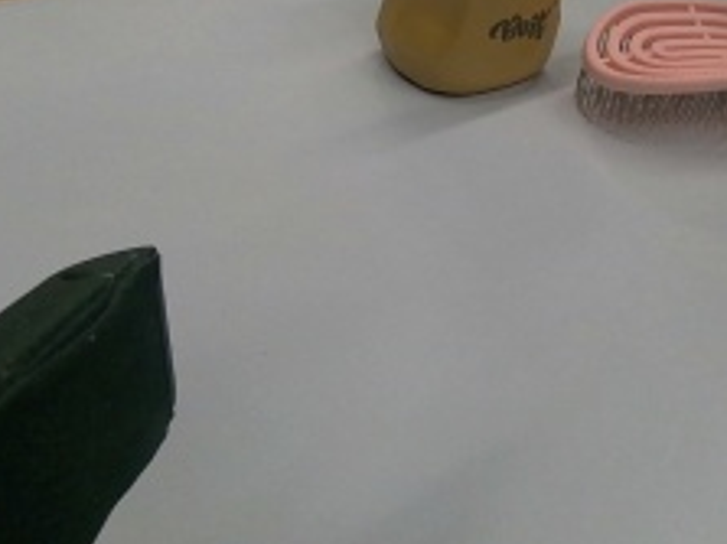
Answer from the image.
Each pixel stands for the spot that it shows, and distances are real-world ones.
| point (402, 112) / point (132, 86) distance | 11.5 centimeters. |
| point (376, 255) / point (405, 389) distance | 5.5 centimeters. |
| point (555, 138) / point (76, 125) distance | 19.4 centimeters. |
